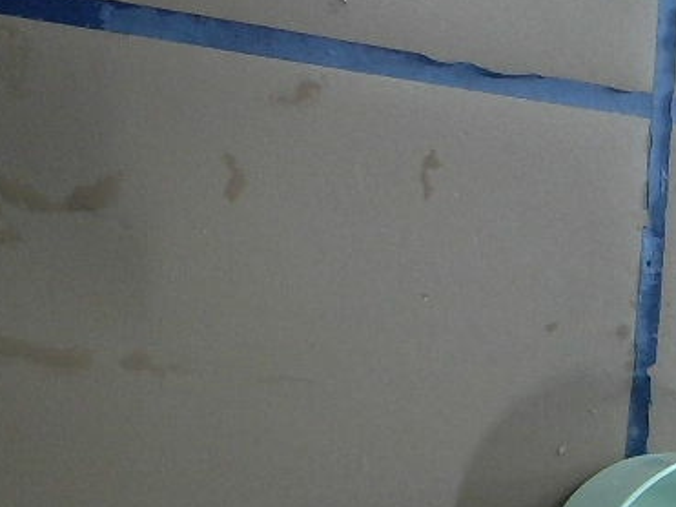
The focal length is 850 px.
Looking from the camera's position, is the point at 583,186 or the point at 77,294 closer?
the point at 77,294

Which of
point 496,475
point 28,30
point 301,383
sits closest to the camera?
point 28,30

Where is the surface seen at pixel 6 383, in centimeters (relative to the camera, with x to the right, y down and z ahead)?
(-10.2, 4.0, 26.1)

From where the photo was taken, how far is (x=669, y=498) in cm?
31.9

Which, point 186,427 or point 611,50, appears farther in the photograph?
point 611,50

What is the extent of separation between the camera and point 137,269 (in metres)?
0.27

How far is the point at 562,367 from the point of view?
1.038 feet

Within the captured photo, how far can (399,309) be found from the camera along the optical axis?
0.30 meters

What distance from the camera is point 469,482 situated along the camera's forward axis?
11.99 inches

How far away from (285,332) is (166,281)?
1.70 inches

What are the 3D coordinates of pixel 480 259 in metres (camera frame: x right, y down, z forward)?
(0.052, 0.002, 0.308)

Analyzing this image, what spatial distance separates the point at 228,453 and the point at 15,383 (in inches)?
2.80

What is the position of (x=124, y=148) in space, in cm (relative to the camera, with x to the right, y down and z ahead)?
(-6.8, -3.4, 27.2)

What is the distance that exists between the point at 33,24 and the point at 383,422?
17.4cm

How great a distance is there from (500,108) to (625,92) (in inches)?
2.13

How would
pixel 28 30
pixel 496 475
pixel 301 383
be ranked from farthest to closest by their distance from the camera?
pixel 496 475
pixel 301 383
pixel 28 30

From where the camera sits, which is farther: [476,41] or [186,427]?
[476,41]

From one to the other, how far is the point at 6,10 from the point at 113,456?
5.65 inches

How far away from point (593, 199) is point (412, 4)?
99 mm

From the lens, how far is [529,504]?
31.1cm

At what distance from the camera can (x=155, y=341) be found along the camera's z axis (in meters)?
0.27

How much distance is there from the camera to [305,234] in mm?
289

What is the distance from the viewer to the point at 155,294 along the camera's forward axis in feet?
0.90
